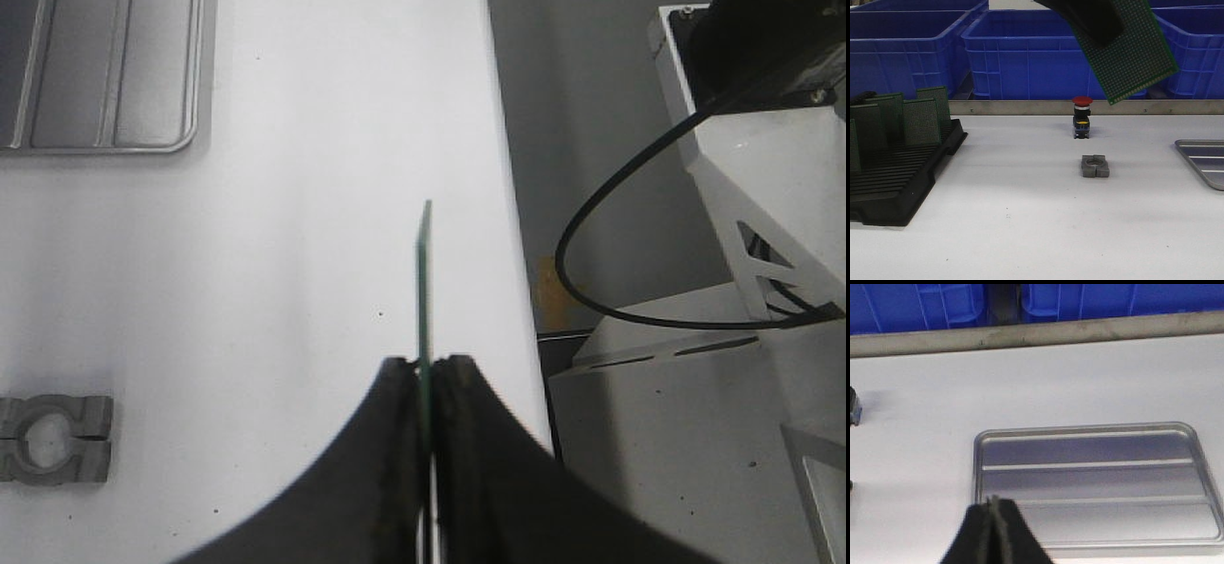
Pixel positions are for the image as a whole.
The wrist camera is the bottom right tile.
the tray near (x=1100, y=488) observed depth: 46 centimeters
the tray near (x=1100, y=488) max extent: 23 centimeters
